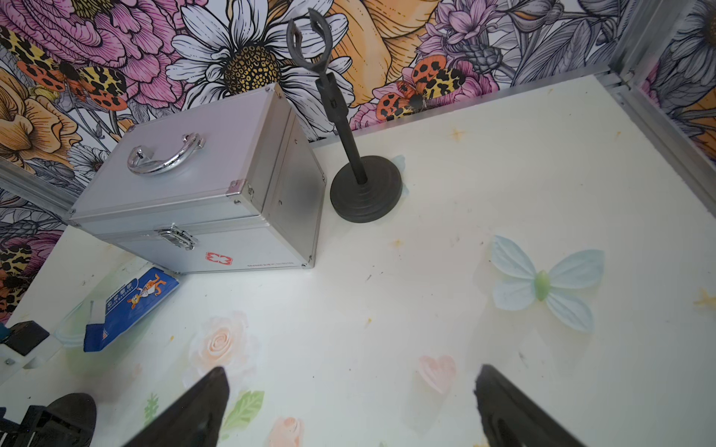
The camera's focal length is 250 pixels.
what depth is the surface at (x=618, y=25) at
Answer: 364 millimetres
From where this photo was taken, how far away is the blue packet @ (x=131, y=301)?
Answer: 377 millimetres
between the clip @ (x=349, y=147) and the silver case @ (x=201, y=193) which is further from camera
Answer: the clip
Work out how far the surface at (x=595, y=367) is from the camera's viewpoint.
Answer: 223 millimetres
